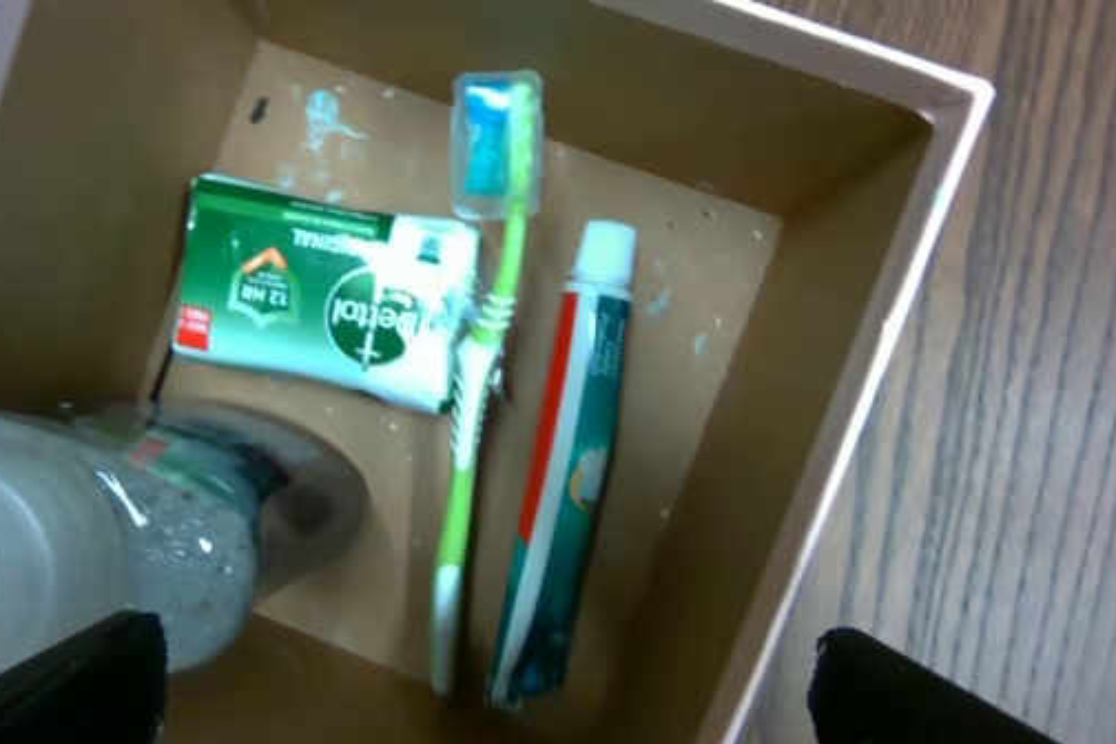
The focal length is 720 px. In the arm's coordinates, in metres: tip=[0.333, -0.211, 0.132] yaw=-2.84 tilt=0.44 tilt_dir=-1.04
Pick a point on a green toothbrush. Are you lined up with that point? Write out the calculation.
Green toothbrush: at (494, 156)
Where the gripper would land: (525, 507)
Gap right in the image ≈ -0.008 m
Gap up in the image ≈ 0.096 m
Image right, in the arm's axes = (cos(yaw), sin(yaw)) = (cos(-2.84), sin(-2.84)) = (-0.955, -0.297)
Image up, in the arm's axes = (-sin(yaw), cos(yaw)) = (0.297, -0.955)
Move = gap right × image right + gap up × image up = -0.008 × (-0.955, -0.297) + 0.096 × (0.297, -0.955) = (0.036, -0.089) m
Target = tip + move = (0.333, -0.211) + (0.036, -0.089) = (0.369, -0.300) m
Distance to move = √(0.036² + (-0.089)²) = 0.096 m
Lined up (within 0.02 m)? 0.096 ≥ 0.02, so no
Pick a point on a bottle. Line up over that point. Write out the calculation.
Bottle: at (32, 523)
Where the gripper would land: (525, 507)
Gap right in the image ≈ -0.076 m
Gap up in the image ≈ 0.013 m, ignoring height (the point only appears below the landing spot because of the viewpoint)
Image right, in the arm's axes = (cos(yaw), sin(yaw)) = (cos(-2.84), sin(-2.84)) = (-0.955, -0.297)
Image up, in the arm's axes = (-sin(yaw), cos(yaw)) = (0.297, -0.955)
Move = gap right × image right + gap up × image up = -0.076 × (-0.955, -0.297) + 0.013 × (0.297, -0.955) = (0.076, 0.010) m
Target = tip + move = (0.333, -0.211) + (0.076, 0.010) = (0.409, -0.201) m
Distance to move = √(0.076² + 0.010²) = 0.077 m
Lined up before moving (within 0.02 m)? 0.077 ≥ 0.02, so no
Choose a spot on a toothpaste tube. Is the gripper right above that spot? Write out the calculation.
Toothpaste tube: at (574, 446)
Where the gripper would land: (525, 507)
Gap right in the image ≈ 0.014 m
Gap up in the image ≈ 0.019 m
Image right, in the arm's axes = (cos(yaw), sin(yaw)) = (cos(-2.84), sin(-2.84)) = (-0.955, -0.297)
Image up, in the arm's axes = (-sin(yaw), cos(yaw)) = (0.297, -0.955)
Move = gap right × image right + gap up × image up = 0.014 × (-0.955, -0.297) + 0.019 × (0.297, -0.955) = (-0.008, -0.022) m
Target = tip + move = (0.333, -0.211) + (-0.008, -0.022) = (0.325, -0.233) m
Distance to move = √((-0.008)² + (-0.022)²) = 0.023 m
Lined up (within 0.02 m)? 0.023 ≥ 0.02, so no
